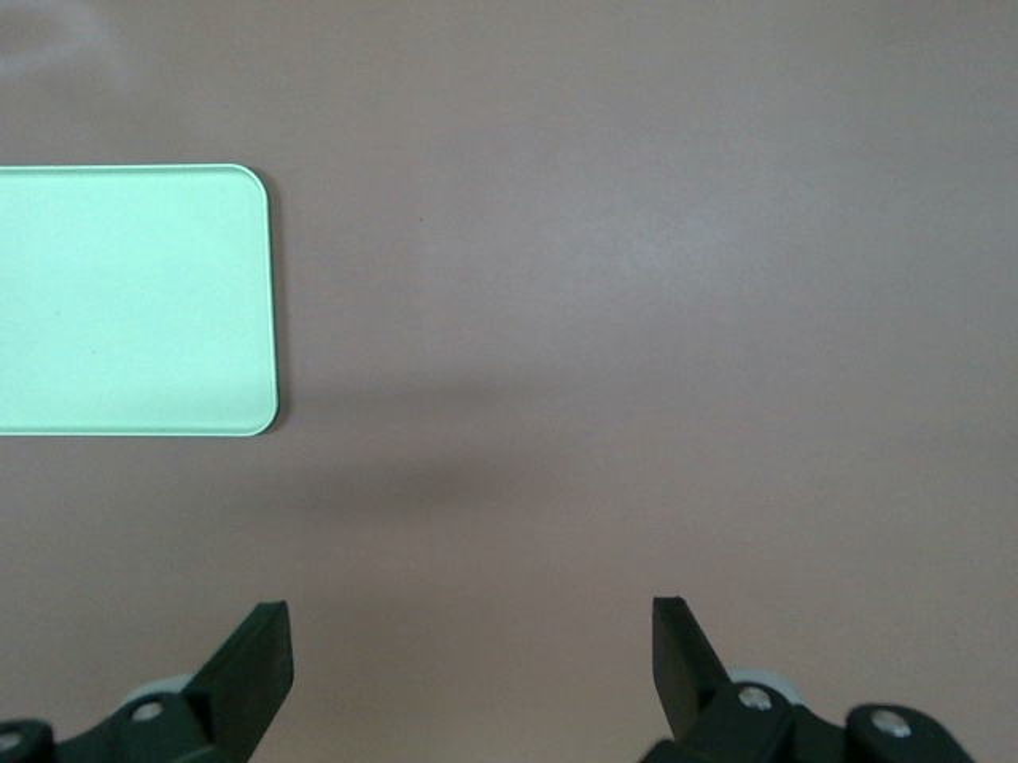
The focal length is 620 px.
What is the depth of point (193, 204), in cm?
59.8
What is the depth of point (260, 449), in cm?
62.8
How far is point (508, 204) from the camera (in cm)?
58.8
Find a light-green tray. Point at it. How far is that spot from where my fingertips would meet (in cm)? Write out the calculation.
Where the fingertips would meet: at (472, 608), depth ≈ 16.4 cm
Light-green tray: at (135, 269), depth ≈ 60.8 cm
Forward = object depth - fingertip depth = 60.8 - 16.4 = 44.4 cm
Right of the fingertips ≈ -36.5 cm
Down from the fingertips ≈ -17.4 cm
Total distance = √(forward² + right² + down²) = √(44.4² + (-36.5)² + (-17.4)²) = 60.1 cm
